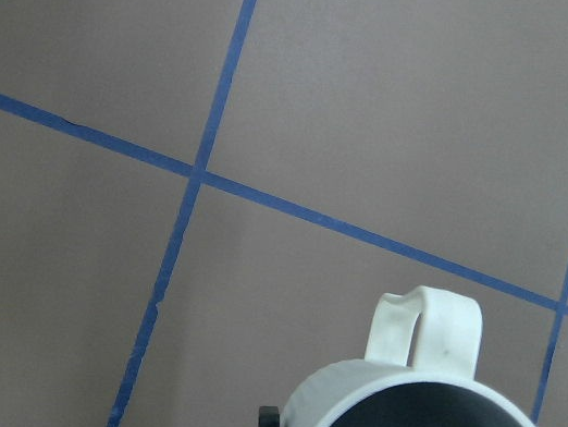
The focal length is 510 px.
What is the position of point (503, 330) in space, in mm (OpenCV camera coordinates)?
(209, 112, 489)

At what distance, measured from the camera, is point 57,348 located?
342 mm

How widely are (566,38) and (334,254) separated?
1.106ft

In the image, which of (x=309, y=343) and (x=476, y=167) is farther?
(x=476, y=167)

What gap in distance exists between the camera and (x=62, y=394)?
342 millimetres

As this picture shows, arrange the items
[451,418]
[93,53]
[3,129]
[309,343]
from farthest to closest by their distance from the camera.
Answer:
1. [309,343]
2. [93,53]
3. [3,129]
4. [451,418]

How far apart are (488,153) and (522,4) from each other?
0.498 feet

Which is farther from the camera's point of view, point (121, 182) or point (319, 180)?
point (319, 180)

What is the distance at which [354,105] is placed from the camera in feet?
1.43

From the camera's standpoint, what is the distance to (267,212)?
1.325ft

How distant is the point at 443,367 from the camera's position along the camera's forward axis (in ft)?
0.58

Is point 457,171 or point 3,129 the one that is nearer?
point 3,129

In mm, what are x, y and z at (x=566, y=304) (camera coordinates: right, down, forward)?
(285, 92, 521)

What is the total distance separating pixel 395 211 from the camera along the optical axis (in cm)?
44.9

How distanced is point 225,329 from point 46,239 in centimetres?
14.6

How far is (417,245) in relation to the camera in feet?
1.50

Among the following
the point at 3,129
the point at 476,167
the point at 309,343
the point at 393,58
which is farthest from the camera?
the point at 476,167

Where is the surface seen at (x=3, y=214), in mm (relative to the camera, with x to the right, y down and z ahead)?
(-189, 0, 333)

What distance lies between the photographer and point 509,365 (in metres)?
0.49

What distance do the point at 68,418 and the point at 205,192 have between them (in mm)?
189

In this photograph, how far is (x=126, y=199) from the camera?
363mm

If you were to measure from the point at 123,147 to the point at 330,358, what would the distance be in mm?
236

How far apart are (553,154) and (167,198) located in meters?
0.39
